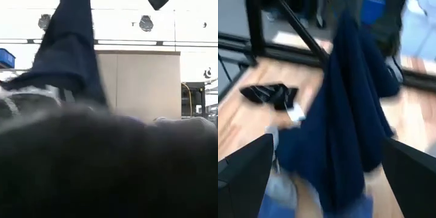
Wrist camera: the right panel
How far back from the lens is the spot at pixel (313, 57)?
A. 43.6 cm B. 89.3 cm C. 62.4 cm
C. 62.4 cm
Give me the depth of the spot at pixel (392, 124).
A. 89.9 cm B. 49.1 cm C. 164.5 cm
B. 49.1 cm
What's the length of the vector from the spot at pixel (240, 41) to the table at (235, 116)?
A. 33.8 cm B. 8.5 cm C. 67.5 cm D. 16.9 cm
A. 33.8 cm
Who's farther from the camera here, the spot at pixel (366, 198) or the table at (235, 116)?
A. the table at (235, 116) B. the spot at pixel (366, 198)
A. the table at (235, 116)
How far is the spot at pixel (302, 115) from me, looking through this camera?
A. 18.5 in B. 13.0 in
A. 18.5 in
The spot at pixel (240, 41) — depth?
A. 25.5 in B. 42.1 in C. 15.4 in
A. 25.5 in
